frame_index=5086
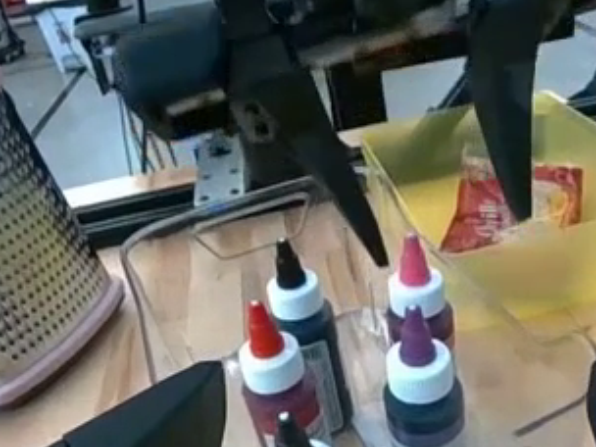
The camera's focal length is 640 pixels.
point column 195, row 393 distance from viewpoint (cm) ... 9.0
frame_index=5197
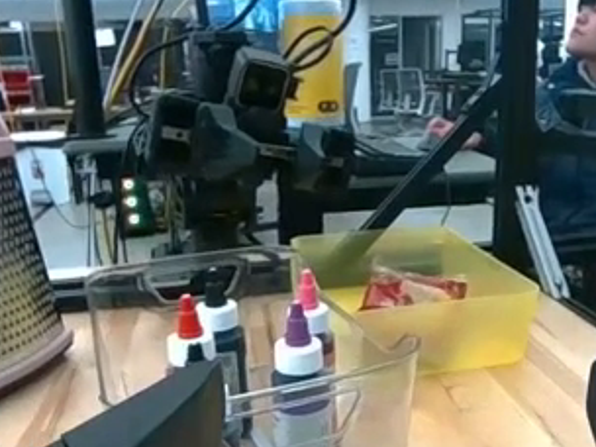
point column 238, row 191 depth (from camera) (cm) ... 72.6
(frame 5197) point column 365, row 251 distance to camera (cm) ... 73.1
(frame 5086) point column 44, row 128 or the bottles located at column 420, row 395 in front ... bottles located at column 420, row 395
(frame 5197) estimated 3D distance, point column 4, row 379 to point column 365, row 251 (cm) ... 38.8
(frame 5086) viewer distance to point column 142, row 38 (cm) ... 21.6
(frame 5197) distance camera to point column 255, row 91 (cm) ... 59.1
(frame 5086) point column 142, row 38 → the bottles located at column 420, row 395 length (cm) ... 16.7
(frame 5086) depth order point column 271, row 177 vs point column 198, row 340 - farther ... point column 271, row 177
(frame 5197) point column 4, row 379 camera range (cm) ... 52.0
